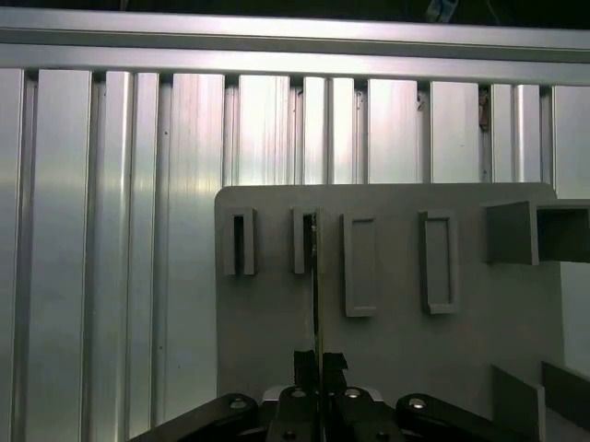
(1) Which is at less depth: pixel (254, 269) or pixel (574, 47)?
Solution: Pixel (254, 269)
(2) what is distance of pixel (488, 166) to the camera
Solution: 23.1 centimeters
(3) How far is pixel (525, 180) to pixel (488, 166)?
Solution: 2.4 centimeters
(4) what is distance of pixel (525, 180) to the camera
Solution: 22.7 centimeters
